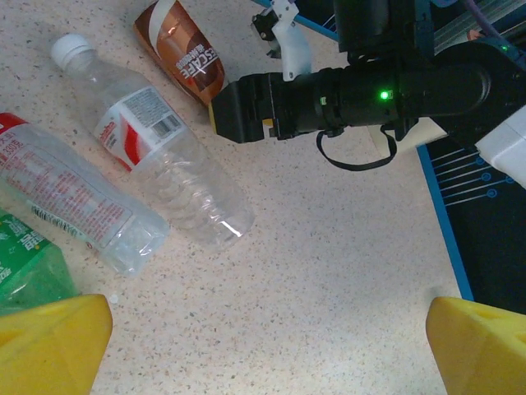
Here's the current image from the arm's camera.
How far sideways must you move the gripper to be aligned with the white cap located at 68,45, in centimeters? Roughly 17.0 centimeters left for the white cap located at 68,45.
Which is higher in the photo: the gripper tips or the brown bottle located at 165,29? The brown bottle located at 165,29 is higher in the photo.
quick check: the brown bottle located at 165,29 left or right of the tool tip My answer: left.
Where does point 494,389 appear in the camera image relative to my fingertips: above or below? In the camera image, point 494,389 is below the fingertips.
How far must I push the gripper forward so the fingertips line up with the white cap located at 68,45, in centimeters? Around 22.7 centimeters to go.
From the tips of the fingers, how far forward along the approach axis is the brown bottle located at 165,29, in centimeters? About 28.6 centimeters, forward only.
